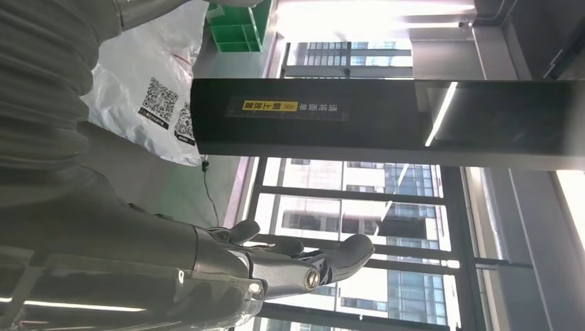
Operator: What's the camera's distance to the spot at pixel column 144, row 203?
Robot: roughly 46.9 cm
